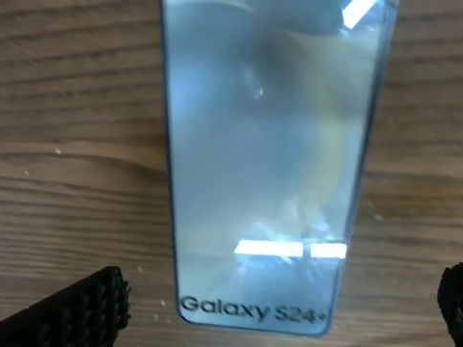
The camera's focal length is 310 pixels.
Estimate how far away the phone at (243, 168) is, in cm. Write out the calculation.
Physical size: about 7.5 cm
Edges: (168, 168), (362, 168)
Size in the image = 362 - 168 = 194 px
Depth = focal length * physical size / size in the image = 310 * 7.5 / 194 = 12.0 cm
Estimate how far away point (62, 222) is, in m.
0.145
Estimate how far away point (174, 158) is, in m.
0.122
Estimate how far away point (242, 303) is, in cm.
14.5
